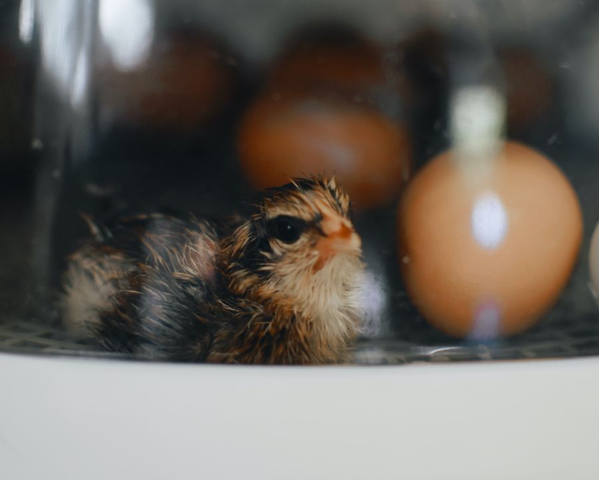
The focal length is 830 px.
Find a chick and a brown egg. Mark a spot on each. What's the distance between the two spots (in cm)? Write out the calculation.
Chick: at (225, 283), depth ≈ 19.0 cm
Brown egg: at (488, 242), depth ≈ 19.1 cm
Gap in the image plane ≈ 6.1 cm
Depth gap = 19.1 - 19.0 = 0.1 cm
Distance = √(gap in the image plane² + depth gap²) = √(6.1² + 0.1²) = 6.1 cm
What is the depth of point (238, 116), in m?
0.191
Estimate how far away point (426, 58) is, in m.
0.191
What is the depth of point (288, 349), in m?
0.191
